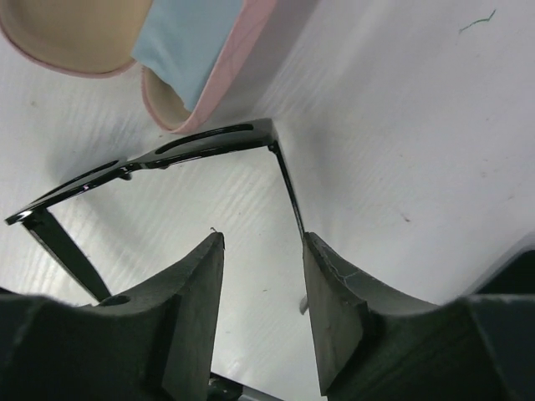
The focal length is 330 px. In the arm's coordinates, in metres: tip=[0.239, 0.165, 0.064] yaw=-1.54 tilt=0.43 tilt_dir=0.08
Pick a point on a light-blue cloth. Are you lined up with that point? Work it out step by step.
Light-blue cloth: pixel (185, 32)
Spot straight below the gripper: (265, 189)
Gap right in the picture: about -0.034 m
Gap up in the picture: about 0.084 m
Picture right, in the arm's axes = (cos(yaw), sin(yaw)) = (cos(-1.54), sin(-1.54)) = (0.031, -1.000)
Picture up, in the arm's axes = (-sin(yaw), cos(yaw)) = (1.000, 0.031)
Move = gap right * picture right + gap up * picture up = -0.034 * (0.031, -1.000) + 0.084 * (1.000, 0.031) = (0.083, 0.037) m
Goal = tip + move = (0.239, 0.165) + (0.083, 0.037) = (0.322, 0.202) m
Distance to move = sqrt(0.083^2 + 0.037^2) = 0.091 m
Lined up (within 0.02 m)? 0.091 >= 0.02, so no
